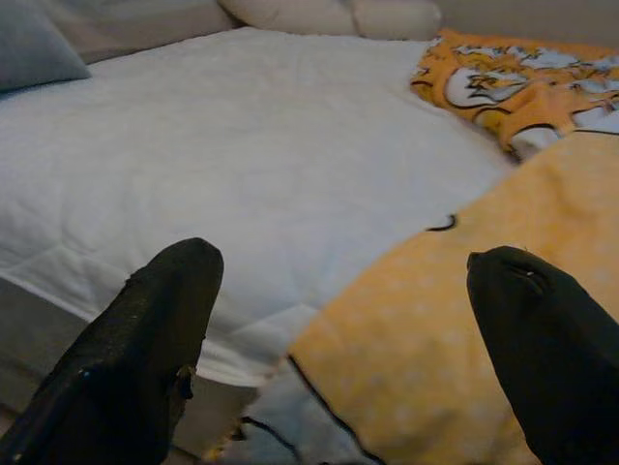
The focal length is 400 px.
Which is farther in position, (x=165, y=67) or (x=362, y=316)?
(x=165, y=67)

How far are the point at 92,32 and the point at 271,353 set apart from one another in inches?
37.94

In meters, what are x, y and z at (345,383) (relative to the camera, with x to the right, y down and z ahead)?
(0.026, 0.123, 0.315)

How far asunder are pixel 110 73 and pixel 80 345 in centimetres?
99.1

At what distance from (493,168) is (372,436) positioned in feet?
1.201

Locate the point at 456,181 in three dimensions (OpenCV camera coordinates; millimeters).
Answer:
(176, -61, 484)

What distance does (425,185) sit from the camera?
478mm

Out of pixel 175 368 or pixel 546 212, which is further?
pixel 546 212

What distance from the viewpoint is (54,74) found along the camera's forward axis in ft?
2.577

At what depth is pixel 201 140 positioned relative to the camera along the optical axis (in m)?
0.590

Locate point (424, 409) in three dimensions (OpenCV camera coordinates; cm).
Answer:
(8.2, 13.2, 29.0)

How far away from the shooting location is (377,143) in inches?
22.91

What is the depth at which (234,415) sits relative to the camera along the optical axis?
0.380 metres

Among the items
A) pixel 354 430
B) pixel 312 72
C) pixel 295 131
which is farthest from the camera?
pixel 312 72

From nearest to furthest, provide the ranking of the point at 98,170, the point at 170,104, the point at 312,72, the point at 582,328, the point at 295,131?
the point at 582,328 → the point at 98,170 → the point at 295,131 → the point at 170,104 → the point at 312,72

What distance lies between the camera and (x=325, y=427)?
13.02 inches

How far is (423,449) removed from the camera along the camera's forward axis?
293 millimetres

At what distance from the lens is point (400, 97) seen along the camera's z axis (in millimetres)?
759

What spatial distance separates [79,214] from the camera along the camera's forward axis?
18.05 inches

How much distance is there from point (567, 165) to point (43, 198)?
1.977 ft

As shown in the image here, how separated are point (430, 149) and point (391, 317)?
328 millimetres

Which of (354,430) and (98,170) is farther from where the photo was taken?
(98,170)

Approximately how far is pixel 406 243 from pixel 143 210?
29.8 cm
